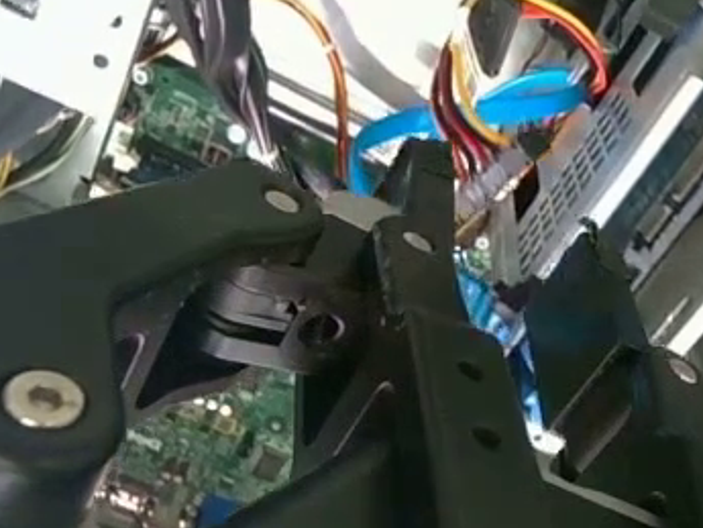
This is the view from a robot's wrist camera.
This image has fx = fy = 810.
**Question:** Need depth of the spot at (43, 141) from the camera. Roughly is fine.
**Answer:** approximately 361 mm

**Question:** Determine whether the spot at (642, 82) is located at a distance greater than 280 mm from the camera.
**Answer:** nope

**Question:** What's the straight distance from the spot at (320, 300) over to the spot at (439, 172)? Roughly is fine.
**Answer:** approximately 43 mm

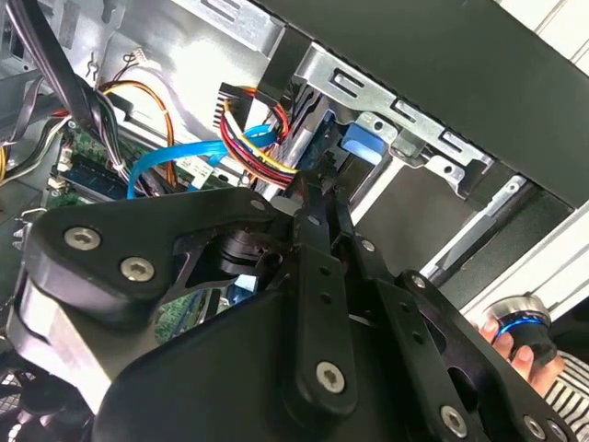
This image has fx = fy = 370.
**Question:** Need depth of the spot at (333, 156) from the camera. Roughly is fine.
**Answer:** approximately 155 mm

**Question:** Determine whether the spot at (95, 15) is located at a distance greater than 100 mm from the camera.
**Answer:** yep

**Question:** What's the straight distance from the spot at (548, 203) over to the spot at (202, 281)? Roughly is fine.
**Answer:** approximately 133 mm

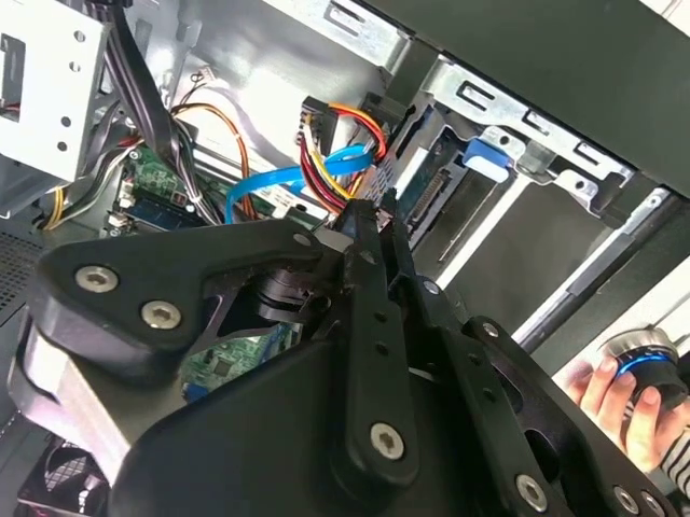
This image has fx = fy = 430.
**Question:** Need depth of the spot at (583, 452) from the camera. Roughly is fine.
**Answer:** approximately 87 mm

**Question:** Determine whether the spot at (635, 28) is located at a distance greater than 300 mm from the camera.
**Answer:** nope

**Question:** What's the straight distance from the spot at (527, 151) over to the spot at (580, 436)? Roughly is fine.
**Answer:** approximately 107 mm

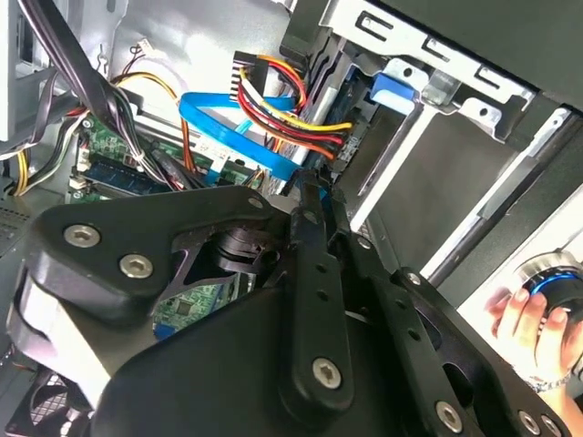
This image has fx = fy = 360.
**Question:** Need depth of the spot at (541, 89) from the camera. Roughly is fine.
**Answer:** approximately 126 mm

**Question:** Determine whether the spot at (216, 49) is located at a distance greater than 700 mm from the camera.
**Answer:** nope

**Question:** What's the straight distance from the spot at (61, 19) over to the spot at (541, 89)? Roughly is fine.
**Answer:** approximately 192 mm

